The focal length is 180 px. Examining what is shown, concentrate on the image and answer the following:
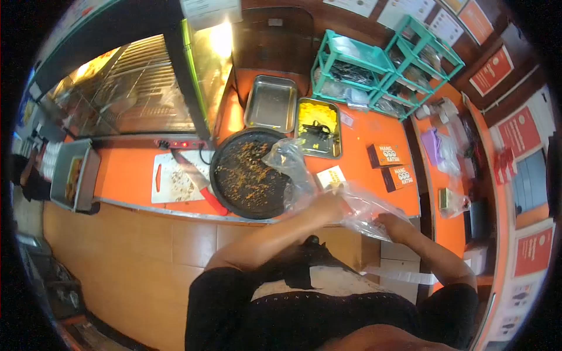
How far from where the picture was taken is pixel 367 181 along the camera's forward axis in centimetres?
79.4

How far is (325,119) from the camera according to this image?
83.1 centimetres

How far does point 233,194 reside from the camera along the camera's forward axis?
0.61 m

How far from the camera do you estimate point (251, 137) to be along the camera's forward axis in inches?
27.73

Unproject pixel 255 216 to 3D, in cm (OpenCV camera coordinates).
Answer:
(-10.6, 13.2, 59.8)

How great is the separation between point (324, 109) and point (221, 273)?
825 millimetres

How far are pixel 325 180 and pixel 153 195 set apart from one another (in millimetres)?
702

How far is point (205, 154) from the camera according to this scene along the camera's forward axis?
671 mm

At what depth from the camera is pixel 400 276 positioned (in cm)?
83.6

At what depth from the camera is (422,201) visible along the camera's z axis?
3.609 ft

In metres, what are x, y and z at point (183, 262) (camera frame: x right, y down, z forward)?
(-0.908, 0.750, 1.264)

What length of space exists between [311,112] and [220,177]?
0.53 meters

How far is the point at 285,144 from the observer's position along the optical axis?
2.116 ft

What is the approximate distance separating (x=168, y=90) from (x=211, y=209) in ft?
1.44

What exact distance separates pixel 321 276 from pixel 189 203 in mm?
531

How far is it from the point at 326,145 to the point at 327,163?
0.327 feet

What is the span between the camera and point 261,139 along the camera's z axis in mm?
712

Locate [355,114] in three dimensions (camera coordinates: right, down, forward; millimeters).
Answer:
(373, -341, 889)
